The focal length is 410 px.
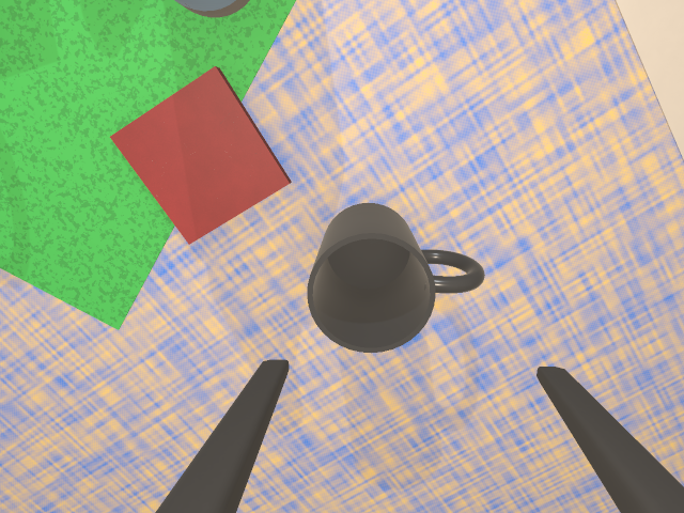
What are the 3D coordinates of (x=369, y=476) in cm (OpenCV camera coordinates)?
(2.5, 19.5, 36.6)

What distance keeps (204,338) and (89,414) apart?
0.408ft

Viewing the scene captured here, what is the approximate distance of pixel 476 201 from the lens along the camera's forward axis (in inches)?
11.51

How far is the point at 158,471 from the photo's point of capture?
37.3cm

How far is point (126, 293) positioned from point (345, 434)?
21.0 centimetres

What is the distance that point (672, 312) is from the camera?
12.19 inches

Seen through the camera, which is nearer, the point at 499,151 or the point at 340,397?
the point at 499,151

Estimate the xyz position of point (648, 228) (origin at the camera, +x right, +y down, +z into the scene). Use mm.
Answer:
(227, -21, 292)

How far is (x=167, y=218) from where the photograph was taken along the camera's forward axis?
30.6 cm

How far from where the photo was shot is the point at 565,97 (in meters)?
0.270

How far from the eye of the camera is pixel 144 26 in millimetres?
271

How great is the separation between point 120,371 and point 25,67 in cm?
22.6

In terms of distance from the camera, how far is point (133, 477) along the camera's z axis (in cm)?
37.6

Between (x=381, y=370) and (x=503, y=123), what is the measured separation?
0.685ft

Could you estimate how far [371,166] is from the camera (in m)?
0.289
